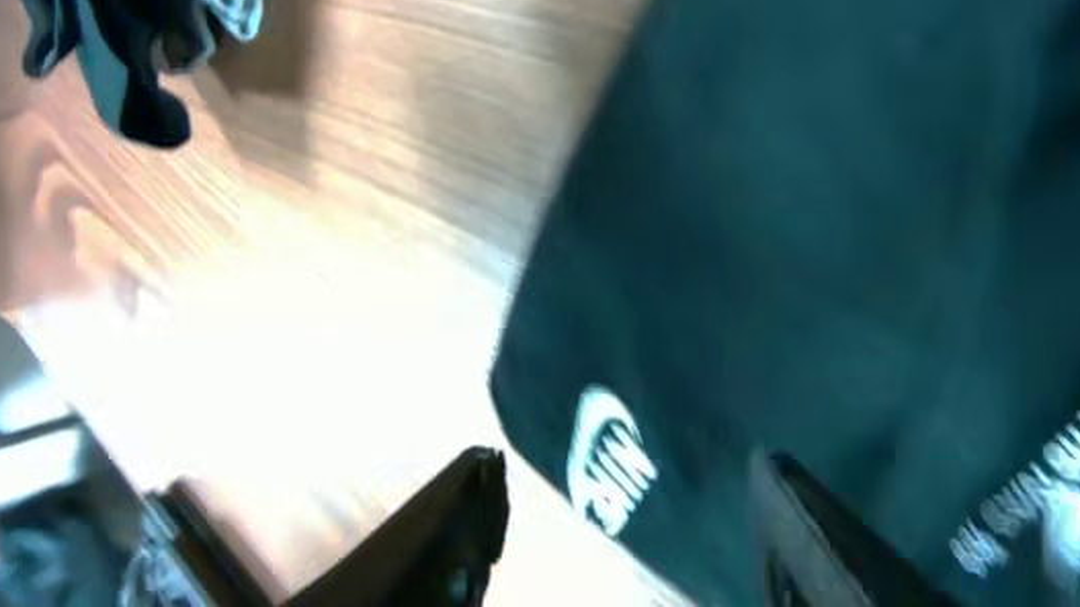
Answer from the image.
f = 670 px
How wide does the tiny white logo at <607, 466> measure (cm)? 2.5 cm
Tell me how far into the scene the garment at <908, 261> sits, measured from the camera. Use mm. 138 mm
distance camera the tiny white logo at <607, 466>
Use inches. 6.9 in
